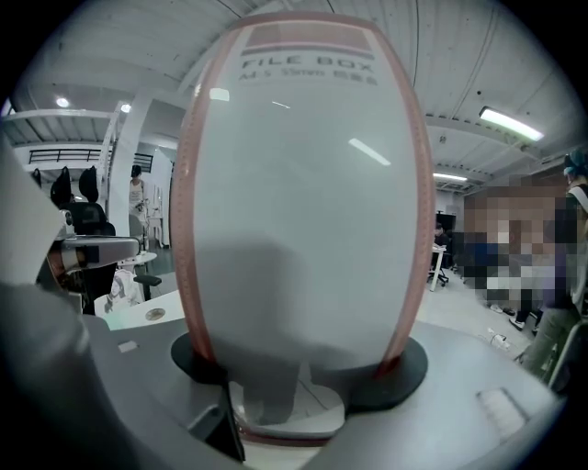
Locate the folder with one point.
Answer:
(304, 212)

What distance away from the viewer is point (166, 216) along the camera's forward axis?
266.4 cm
